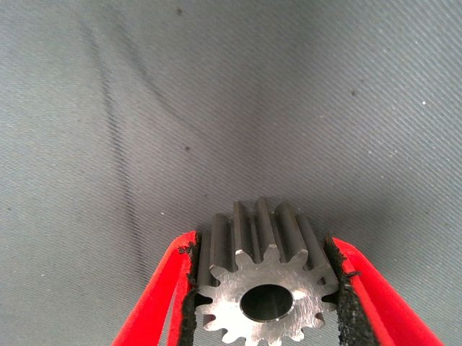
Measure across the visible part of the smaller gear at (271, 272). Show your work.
Real span ≈ 3.7 cm
Edge pixels: (198, 269), (334, 275)
Apparent span = √((334 − 198)² + (275 − 269)²) = 136 px
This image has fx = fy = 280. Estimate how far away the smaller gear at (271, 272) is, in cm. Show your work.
Depth = focal length × real span ÷ apparent span = 280 × 3.7 ÷ 136 = 7.6 cm
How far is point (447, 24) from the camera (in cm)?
7.2
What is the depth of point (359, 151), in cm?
8.9
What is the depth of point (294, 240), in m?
0.076
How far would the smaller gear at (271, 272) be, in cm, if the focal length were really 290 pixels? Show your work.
Depth = focal length × real span ÷ apparent span = 290 × 3.7 ÷ 136 = 7.9 cm
